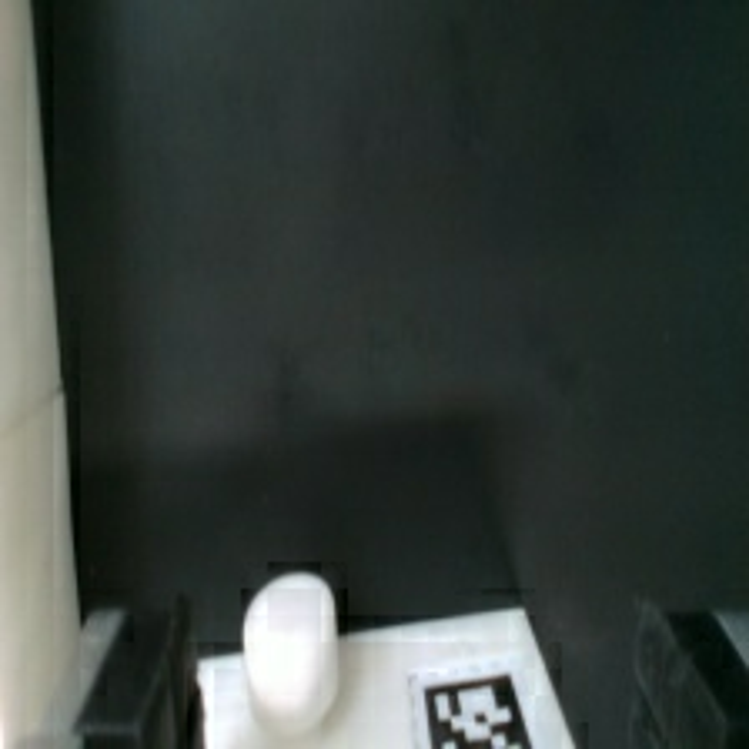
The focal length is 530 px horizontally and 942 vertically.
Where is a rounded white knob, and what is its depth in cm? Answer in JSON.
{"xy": [292, 643], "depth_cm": 10.8}
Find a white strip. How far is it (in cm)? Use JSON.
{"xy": [25, 336], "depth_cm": 10.9}
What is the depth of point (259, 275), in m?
0.121
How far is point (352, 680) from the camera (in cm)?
12.6
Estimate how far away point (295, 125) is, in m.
0.115
